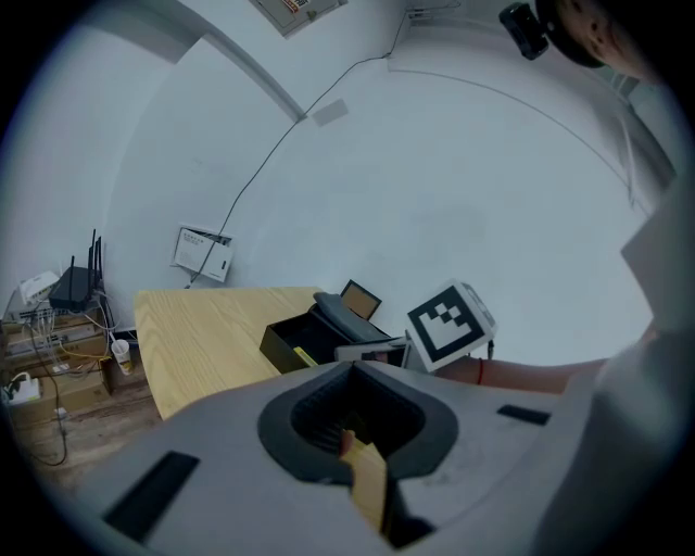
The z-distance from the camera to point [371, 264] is 63 cm.
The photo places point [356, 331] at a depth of 33 cm.
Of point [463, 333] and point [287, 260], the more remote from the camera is point [287, 260].
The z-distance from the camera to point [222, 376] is 17 cm.
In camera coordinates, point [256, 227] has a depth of 84 cm.
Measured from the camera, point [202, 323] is 22 cm away.
